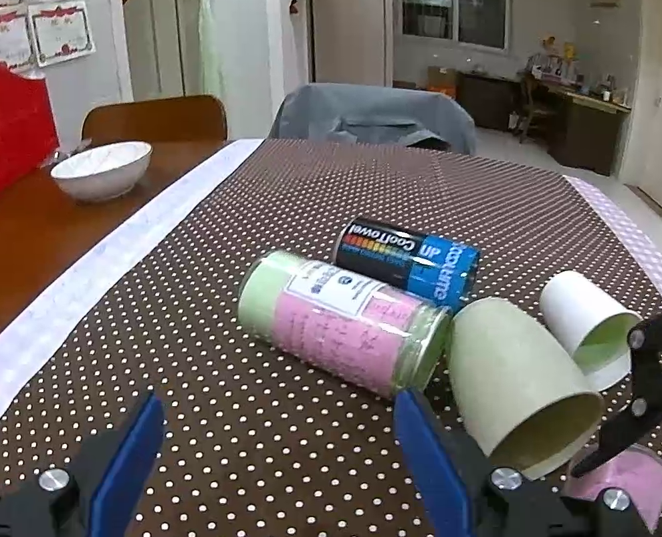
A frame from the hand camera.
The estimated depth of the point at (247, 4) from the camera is 1.94 metres.
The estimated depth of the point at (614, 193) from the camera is 3.01 metres.
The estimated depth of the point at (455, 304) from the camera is 0.29 metres.
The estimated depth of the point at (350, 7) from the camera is 3.17 metres.
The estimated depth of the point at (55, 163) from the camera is 0.75 metres.
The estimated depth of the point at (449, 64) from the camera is 4.39 metres.
